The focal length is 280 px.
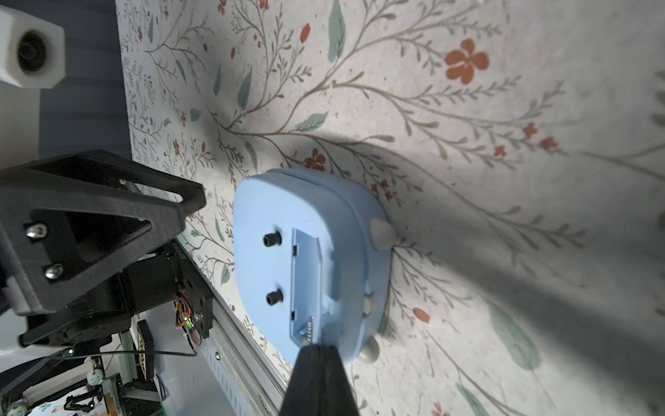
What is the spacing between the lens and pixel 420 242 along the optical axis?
0.129m

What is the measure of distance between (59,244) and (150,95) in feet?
1.025

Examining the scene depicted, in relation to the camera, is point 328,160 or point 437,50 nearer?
point 437,50

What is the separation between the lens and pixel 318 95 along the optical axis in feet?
0.514

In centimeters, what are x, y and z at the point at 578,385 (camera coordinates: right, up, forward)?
(8.2, -5.5, 9.8)

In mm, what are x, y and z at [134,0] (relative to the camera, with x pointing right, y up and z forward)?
(-267, 260, 358)

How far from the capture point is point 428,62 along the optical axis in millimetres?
112

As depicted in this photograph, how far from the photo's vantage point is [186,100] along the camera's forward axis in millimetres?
291

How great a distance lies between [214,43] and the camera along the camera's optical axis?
228 millimetres

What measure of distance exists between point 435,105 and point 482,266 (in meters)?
0.062

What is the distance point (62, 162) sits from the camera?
16.0 centimetres

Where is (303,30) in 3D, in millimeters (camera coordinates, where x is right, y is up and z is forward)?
(-17, 94, 156)

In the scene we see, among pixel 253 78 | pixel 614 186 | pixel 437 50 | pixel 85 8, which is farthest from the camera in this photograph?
pixel 85 8

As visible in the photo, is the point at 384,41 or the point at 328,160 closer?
the point at 384,41

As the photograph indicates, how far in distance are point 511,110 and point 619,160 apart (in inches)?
1.22

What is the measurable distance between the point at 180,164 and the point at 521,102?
1.142 ft

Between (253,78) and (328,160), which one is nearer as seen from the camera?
(328,160)

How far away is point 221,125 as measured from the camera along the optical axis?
243mm

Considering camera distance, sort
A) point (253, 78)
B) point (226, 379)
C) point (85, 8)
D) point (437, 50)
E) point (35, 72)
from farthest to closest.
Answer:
1. point (85, 8)
2. point (226, 379)
3. point (253, 78)
4. point (35, 72)
5. point (437, 50)

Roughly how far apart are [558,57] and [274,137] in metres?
0.152

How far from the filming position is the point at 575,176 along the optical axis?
89 millimetres

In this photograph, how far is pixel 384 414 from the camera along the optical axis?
165mm
